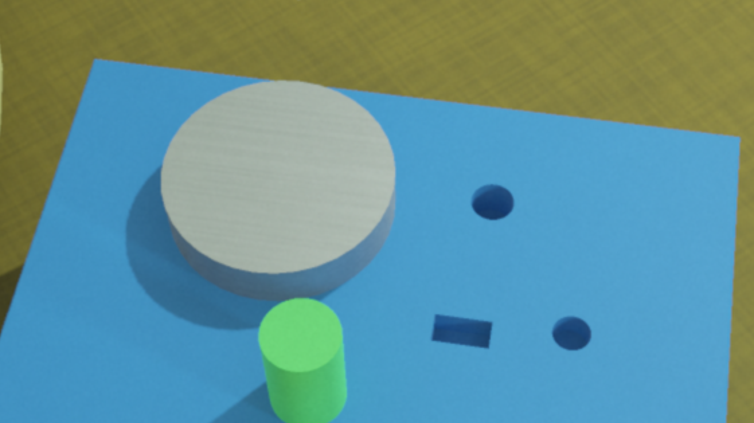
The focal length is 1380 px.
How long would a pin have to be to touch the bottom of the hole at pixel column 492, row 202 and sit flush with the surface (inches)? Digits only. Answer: 0.4
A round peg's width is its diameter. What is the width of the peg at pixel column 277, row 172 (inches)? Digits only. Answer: 2.0
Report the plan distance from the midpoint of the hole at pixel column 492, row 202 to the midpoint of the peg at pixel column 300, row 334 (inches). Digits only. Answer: 2.4
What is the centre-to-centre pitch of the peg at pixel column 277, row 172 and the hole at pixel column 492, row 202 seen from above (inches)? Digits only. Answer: 1.8
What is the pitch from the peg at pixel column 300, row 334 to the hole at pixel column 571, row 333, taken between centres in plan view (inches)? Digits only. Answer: 2.2
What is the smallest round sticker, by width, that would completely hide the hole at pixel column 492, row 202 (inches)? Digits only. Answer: 0.4
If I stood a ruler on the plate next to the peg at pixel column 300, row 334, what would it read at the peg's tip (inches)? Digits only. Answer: 1.0
